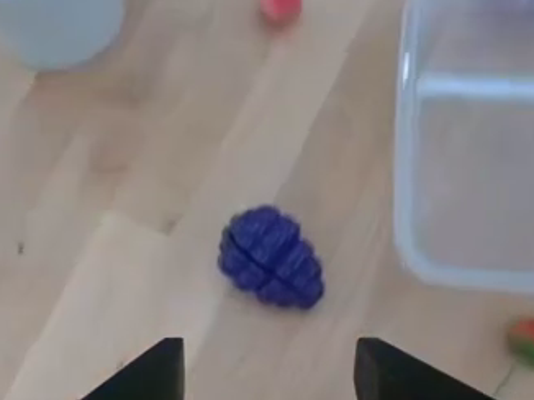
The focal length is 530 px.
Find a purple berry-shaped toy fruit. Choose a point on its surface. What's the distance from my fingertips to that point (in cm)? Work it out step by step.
Where the fingertips would meet: pixel (274, 365), depth ≈ 11.0 cm
Purple berry-shaped toy fruit: pixel (266, 259), depth ≈ 27.3 cm
Ahead = object depth - fingertip depth = 27.3 - 11.0 = 16.3 cm
Right of the fingertips ≈ 1.1 cm
Down from the fingertips ≈ -2.6 cm
Straight-line distance = √(ahead² + right² + down²) = √(16.3² + 1.1² + (-2.6)²) = 16.5 cm
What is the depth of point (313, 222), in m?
0.317
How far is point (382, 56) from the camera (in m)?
0.333
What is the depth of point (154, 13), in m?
0.360
